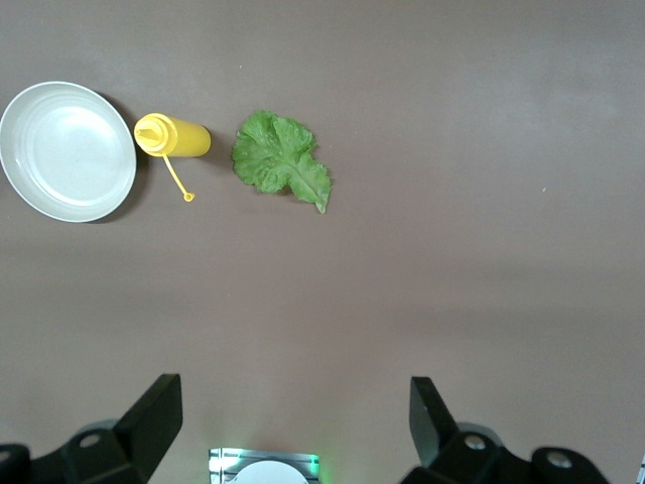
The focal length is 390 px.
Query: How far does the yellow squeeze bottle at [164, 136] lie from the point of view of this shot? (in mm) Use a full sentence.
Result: From where the picture was taken, the yellow squeeze bottle at [164, 136] is about 430 millimeters away.
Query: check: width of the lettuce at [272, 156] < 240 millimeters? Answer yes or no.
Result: Yes
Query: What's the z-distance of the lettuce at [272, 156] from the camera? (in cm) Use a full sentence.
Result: Seen from the camera, the lettuce at [272, 156] lies at a depth of 57 centimeters.
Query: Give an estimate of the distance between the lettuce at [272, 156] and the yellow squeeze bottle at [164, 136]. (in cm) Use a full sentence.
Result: The direct distance between the lettuce at [272, 156] and the yellow squeeze bottle at [164, 136] works out to 17 centimeters.
